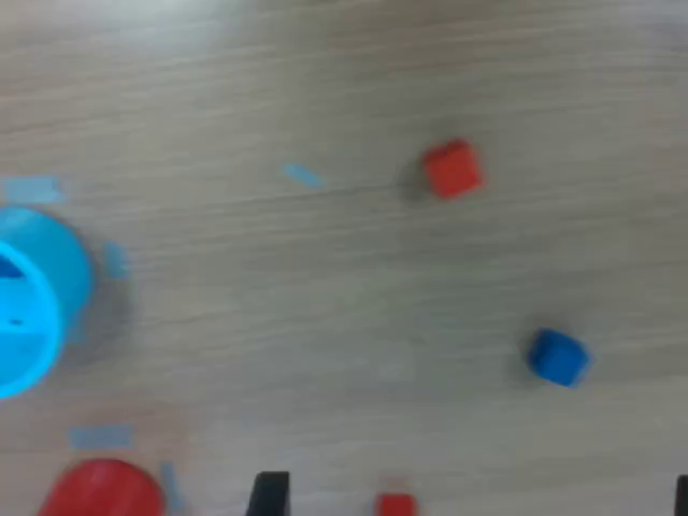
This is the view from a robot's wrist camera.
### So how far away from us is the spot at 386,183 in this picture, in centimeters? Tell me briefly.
The z-distance from the camera to the spot at 386,183 is 39.6cm.

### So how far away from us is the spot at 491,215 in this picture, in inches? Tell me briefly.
The distance between the lens and the spot at 491,215 is 16.0in.

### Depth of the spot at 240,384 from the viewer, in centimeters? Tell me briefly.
Relative to the camera, the spot at 240,384 sits at a depth of 44.5cm.

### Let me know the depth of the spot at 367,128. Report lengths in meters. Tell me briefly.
Seen from the camera, the spot at 367,128 lies at a depth of 0.383m.

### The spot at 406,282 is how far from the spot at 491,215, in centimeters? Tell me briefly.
The direct distance between the spot at 491,215 and the spot at 406,282 works out to 6.7cm.

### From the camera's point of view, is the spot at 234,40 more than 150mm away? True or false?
True.

